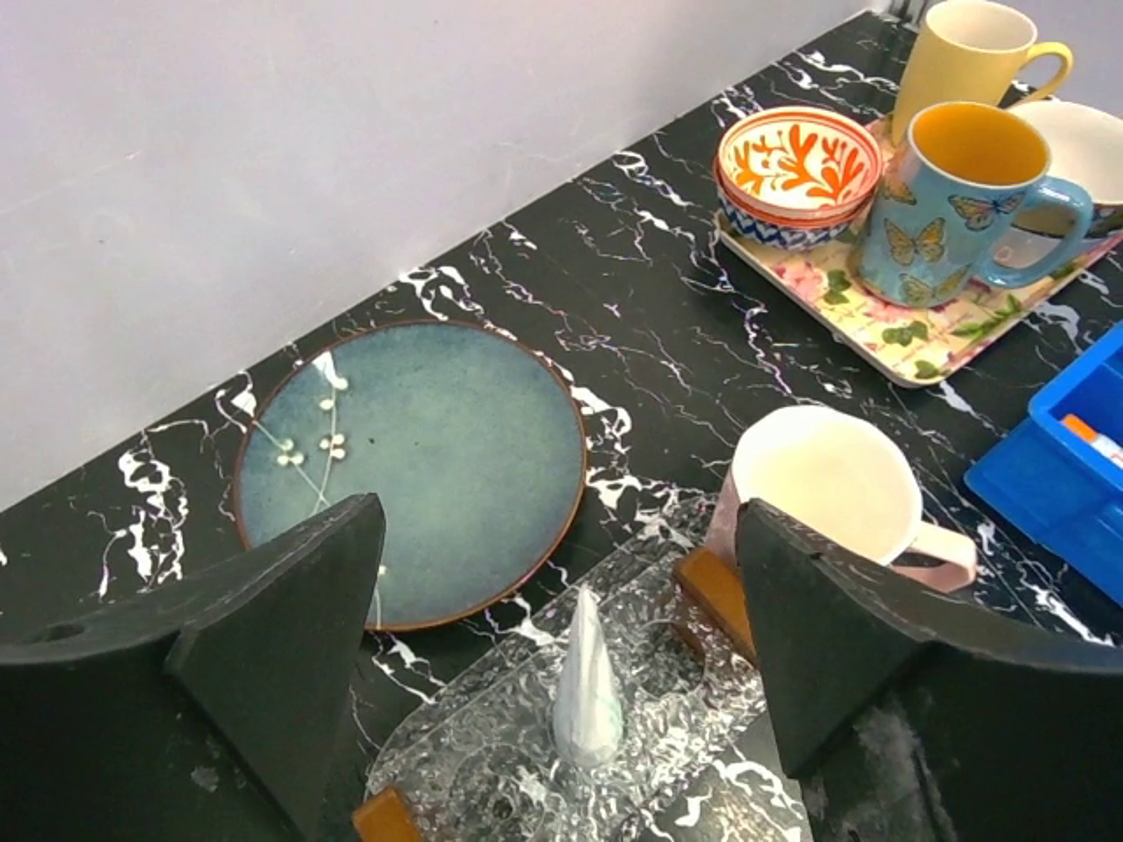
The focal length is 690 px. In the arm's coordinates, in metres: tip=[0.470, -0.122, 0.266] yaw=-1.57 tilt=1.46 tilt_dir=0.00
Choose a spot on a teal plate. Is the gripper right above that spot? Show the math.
Teal plate: pixel (434, 416)
Going straight down, the gripper lands at: (561, 634)
Offset right in the image ≈ -0.088 m
Offset up in the image ≈ 0.191 m
Image right, in the arm's axes = (cos(yaw), sin(yaw)) = (cos(-1.57), sin(-1.57)) = (0.001, -1.000)
Image up, in the arm's axes = (-sin(yaw), cos(yaw)) = (1.000, 0.001)
Move = offset right · image right + offset up · image up = -0.088 · (0.001, -1.000) + 0.191 · (1.000, 0.001) = (0.191, 0.088) m
New position = tip + move = (0.470, -0.122) + (0.191, 0.088) = (0.661, -0.034) m
Length of the move = √(0.191² + 0.088²) = 0.210 m
Lined up (within 0.02 m)? 0.210 ≥ 0.02, so no
